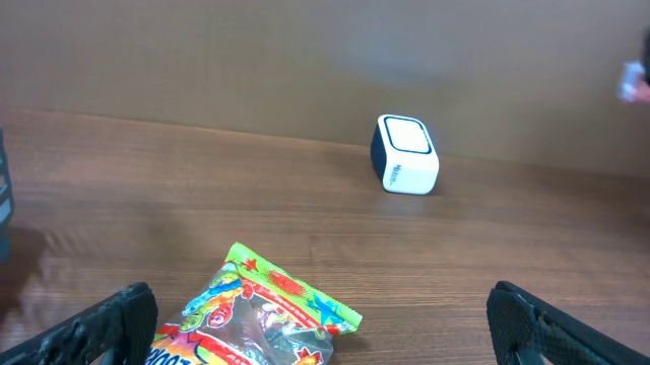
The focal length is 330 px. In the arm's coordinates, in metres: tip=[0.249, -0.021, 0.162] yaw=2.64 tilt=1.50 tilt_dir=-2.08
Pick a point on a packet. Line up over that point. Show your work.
Packet: at (260, 319)
Going straight down, the gripper lands: below the picture
Error right in the picture ≈ -0.022 m
Error up in the picture ≈ 0.107 m
Picture right, in the arm's axes = (cos(yaw), sin(yaw)) = (cos(2.64), sin(2.64)) = (-0.877, 0.481)
Picture up, in the arm's axes = (-sin(yaw), cos(yaw)) = (-0.481, -0.877)
Move = error right × picture right + error up × picture up = -0.022 × (-0.877, 0.481) + 0.107 × (-0.481, -0.877) = (-0.032, -0.104) m
New position = tip + move = (0.249, -0.021) + (-0.032, -0.104) = (0.217, -0.125) m
Distance to move = √((-0.032)² + (-0.104)²) = 0.109 m
Lined up already (within 0.02 m)? 0.109 ≥ 0.02, so no
